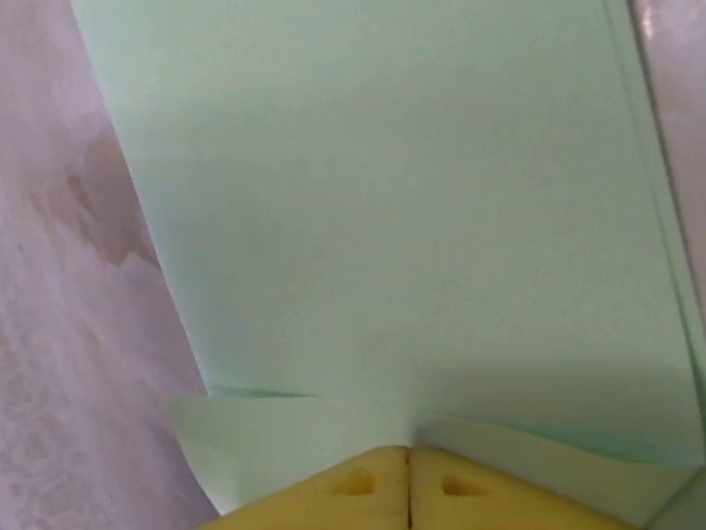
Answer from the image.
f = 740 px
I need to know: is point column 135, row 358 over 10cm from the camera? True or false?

true

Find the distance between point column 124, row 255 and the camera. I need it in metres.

0.157m

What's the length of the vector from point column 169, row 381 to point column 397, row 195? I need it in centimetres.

9.8cm

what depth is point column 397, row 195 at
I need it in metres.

0.080m

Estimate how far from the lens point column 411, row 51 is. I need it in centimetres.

7.1cm

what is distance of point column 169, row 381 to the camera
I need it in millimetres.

162mm

